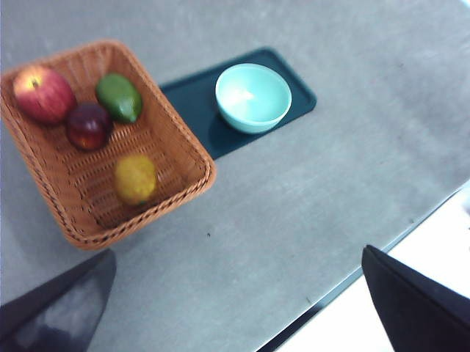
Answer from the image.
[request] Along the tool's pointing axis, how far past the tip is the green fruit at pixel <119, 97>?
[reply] Roughly 37.0 centimetres ahead of the tips.
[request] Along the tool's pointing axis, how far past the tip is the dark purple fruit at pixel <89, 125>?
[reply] Roughly 32.5 centimetres ahead of the tips.
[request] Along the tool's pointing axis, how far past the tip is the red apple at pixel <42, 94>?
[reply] Roughly 33.5 centimetres ahead of the tips.
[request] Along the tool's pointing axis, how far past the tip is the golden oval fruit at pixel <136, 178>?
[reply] Roughly 28.6 centimetres ahead of the tips.
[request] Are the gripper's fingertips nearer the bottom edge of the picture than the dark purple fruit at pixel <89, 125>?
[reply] Yes.
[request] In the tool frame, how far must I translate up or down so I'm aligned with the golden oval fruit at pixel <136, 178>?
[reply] It's 7.8 centimetres down in the gripper's frame.
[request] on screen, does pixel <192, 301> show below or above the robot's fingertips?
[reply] Pixel <192, 301> appears below the robot's fingertips in the image.
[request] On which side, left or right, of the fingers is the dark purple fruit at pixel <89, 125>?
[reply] Left, judging by the image.
